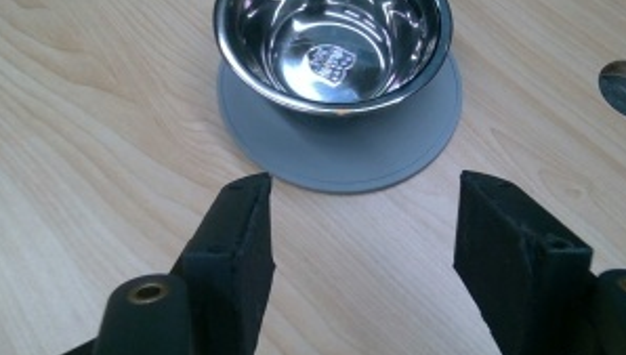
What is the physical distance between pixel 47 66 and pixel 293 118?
170 mm

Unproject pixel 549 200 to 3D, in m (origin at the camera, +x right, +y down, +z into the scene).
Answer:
(0.144, 0.014, 0.272)

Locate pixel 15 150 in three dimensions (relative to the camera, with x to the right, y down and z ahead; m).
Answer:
(-0.181, -0.017, 0.283)

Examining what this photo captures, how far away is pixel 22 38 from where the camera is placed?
0.317 m

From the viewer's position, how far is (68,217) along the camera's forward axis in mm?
265

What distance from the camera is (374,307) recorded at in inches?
9.69

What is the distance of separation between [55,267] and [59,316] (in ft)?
0.088

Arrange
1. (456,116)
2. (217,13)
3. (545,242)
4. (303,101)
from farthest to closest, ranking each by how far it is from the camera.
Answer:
1. (456,116)
2. (217,13)
3. (303,101)
4. (545,242)

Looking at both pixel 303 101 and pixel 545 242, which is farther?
pixel 303 101

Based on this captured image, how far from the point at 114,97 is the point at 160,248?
10.9 cm

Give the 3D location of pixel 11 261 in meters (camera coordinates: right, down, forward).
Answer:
(-0.166, 0.046, 0.255)

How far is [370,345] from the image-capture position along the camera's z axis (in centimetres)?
23.8

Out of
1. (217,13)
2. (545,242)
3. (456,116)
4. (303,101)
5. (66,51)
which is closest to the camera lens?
(545,242)

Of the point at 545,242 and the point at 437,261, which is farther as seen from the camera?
the point at 437,261

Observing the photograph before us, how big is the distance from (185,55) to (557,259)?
0.290 meters

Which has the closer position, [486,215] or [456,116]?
[486,215]

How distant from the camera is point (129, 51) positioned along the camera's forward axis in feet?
1.029

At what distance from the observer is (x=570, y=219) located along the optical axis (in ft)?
0.877

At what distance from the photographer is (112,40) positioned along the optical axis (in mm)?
317

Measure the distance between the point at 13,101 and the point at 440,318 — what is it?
0.293 metres

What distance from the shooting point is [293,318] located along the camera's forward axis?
0.799 ft

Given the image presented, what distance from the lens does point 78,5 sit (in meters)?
0.329

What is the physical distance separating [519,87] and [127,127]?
0.260 m
